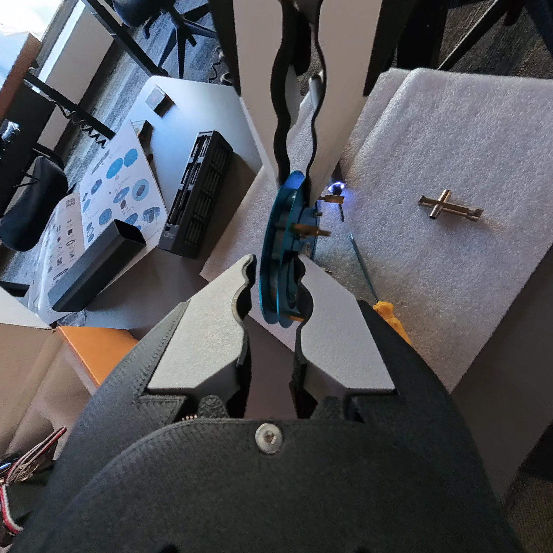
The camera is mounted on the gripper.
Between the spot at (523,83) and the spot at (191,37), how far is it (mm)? Estimated: 2103 mm.
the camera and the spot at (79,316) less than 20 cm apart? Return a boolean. false
